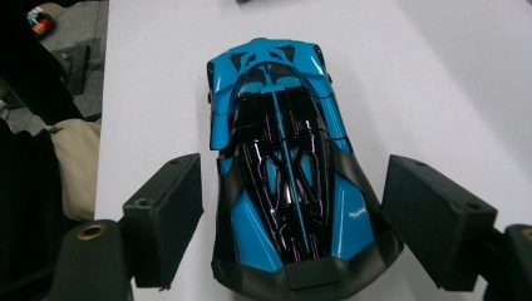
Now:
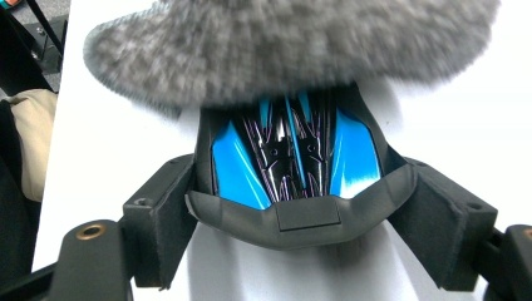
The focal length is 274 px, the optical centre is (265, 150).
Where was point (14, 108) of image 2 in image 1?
[53, 137]
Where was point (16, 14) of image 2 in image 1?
[44, 42]
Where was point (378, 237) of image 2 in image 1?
hidden
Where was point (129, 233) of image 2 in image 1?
on the gripper
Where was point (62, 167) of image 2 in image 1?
[105, 195]
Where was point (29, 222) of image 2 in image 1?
hidden
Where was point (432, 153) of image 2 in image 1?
hidden
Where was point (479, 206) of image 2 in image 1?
on the gripper
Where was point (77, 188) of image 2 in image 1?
[118, 213]
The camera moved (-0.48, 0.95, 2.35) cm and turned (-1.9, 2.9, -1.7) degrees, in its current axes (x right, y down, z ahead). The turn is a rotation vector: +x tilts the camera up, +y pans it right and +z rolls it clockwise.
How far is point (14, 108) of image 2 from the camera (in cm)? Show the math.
Match in image 1: (53, 137)
Lens distortion: small
Corrected for the turn = (53, 137) rotated by (1.9, -2.9, 1.7) degrees = (30, 120)
Disparity in x = 30 - 14 = 16 px
Pixels from centre = 30 - 265 = -235 px
Depth = (focal length * move right - pixels from centre * move ahead) / disparity = (274 * (-0.48) - (-235) * 2.35) / 16 = (-131.52 - (-552.25)) / 16 = 420.73 / 16 = 26.3 cm
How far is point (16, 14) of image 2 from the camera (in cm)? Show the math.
Match in image 1: (44, 42)
Lens distortion: small
Corrected for the turn = (44, 42) rotated by (1.9, -2.9, 1.7) degrees = (20, 19)
Disparity in y = 19 - 14 = 5 px, too small to triangulate
Estimated depth ~ 121.5 cm
